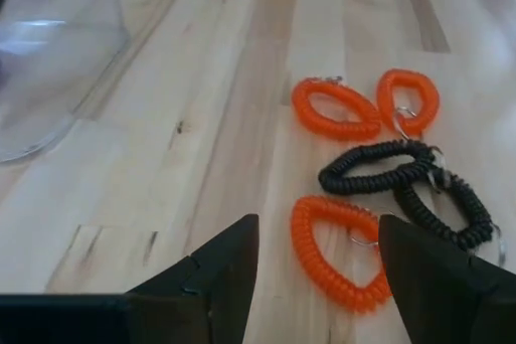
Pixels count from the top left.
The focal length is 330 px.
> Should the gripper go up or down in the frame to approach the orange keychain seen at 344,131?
up
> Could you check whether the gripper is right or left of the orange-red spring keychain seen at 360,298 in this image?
left
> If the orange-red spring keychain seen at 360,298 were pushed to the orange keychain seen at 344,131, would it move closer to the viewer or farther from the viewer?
farther
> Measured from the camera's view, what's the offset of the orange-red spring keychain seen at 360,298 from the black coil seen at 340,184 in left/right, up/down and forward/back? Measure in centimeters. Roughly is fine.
right 0, then down 5, then back 3
